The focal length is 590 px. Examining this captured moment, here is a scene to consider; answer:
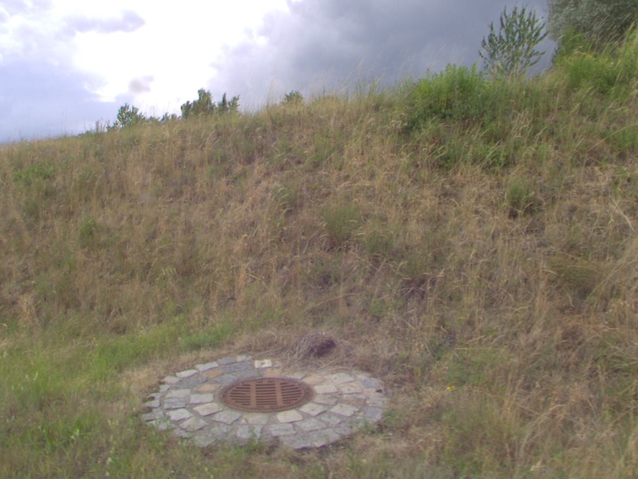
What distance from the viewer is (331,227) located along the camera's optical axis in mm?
7678

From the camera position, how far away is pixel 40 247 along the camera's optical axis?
1006 centimetres

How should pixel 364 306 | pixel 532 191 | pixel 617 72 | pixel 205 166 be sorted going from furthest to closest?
pixel 205 166, pixel 617 72, pixel 532 191, pixel 364 306

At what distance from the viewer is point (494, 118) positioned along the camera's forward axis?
8.88 m

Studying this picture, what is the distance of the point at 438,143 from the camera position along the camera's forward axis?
877 cm

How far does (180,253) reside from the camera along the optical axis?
8.58 metres

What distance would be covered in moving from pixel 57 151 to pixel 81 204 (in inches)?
169

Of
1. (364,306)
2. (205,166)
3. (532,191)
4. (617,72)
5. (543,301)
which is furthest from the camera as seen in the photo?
(205,166)

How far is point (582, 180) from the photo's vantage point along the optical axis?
7280mm

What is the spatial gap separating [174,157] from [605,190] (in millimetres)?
7366

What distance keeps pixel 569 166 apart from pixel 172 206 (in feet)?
19.7

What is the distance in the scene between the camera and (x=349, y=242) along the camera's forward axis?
7.41 m

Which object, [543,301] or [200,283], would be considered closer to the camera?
[543,301]

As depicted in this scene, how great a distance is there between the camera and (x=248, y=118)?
11.1 m

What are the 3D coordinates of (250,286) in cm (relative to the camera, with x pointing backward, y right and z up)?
(-729, -85, -56)

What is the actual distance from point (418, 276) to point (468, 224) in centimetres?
119

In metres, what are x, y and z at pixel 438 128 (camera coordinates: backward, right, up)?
(-8.91, 1.78, 1.60)

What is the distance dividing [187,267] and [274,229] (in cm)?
134

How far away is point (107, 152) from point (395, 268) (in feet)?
27.6

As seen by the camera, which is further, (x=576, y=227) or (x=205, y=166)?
(x=205, y=166)

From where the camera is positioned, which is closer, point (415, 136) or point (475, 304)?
point (475, 304)

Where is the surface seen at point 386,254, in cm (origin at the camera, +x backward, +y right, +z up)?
(-703, 77, -16)

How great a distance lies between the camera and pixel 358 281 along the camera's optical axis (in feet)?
22.5
